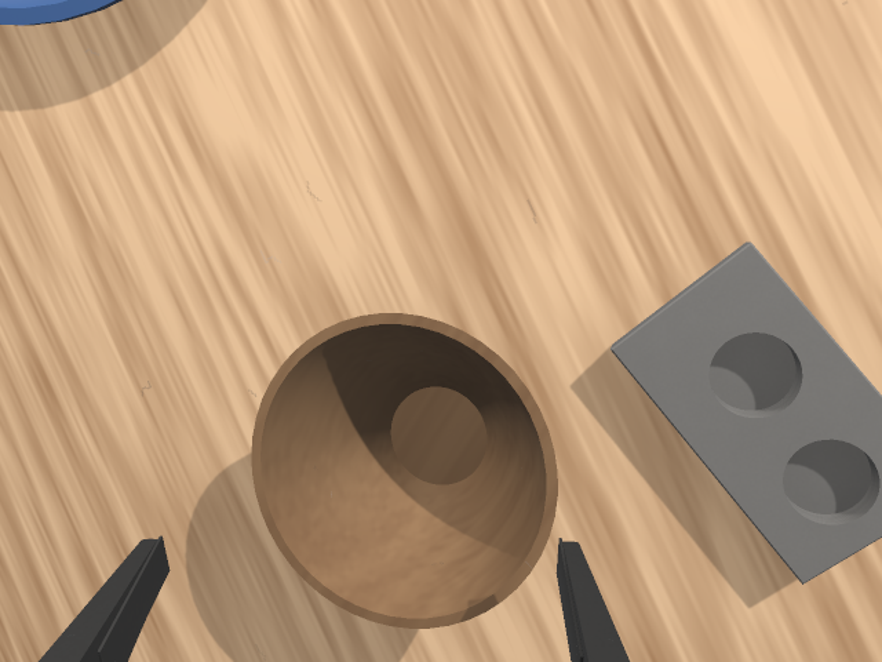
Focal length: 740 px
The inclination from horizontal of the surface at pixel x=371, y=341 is 62°.
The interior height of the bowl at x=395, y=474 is 38 millimeters.
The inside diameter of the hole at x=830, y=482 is 22 millimeters.
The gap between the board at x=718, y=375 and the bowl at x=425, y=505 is 29 millimeters.
